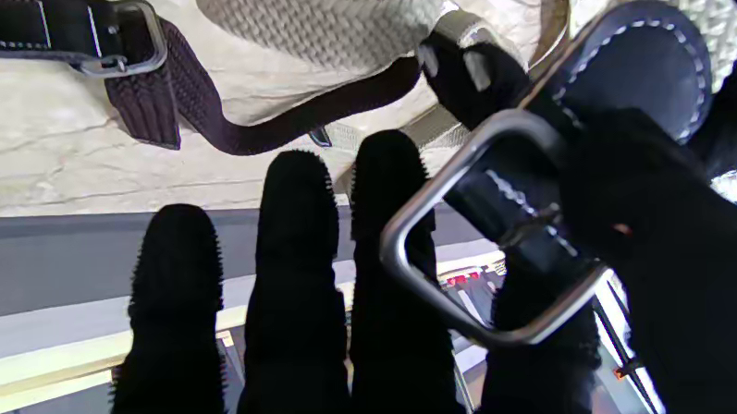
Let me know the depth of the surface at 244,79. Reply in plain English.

The range from the camera to the surface at 244,79 is 36.1 centimeters.

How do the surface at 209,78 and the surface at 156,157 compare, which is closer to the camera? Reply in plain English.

Of the surface at 209,78 and the surface at 156,157, the lower depth value goes to the surface at 209,78.

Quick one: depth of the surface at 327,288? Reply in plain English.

From the look of it, the surface at 327,288 is 10.3 centimeters from the camera.

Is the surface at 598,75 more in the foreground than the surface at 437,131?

Yes

